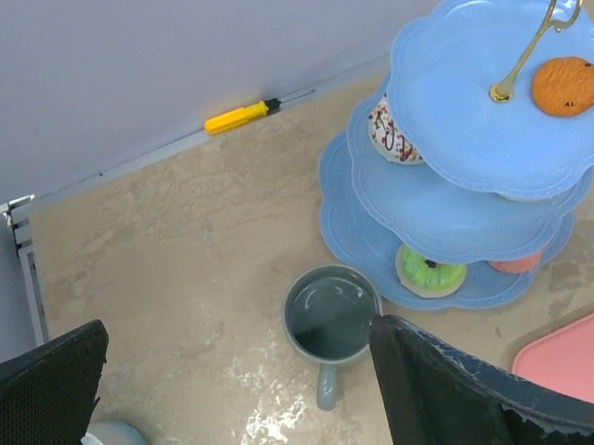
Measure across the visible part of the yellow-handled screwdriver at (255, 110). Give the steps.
Real span ≈ 14.6 cm
Endpoints: (204, 129), (313, 89)
Apparent span = √((313 − 204)² + (129 − 89)²) = 116 px
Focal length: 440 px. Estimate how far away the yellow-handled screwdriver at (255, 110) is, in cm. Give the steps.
Distance = focal length × real span ÷ apparent span = 440 × 14.6 ÷ 116 = 55.4 cm
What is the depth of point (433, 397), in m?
0.099
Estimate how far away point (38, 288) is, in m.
0.557
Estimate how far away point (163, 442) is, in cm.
47.4
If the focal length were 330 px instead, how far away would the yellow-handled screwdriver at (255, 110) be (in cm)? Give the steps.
Distance = focal length × real span ÷ apparent span = 330 × 14.6 ÷ 116 = 41.5 cm
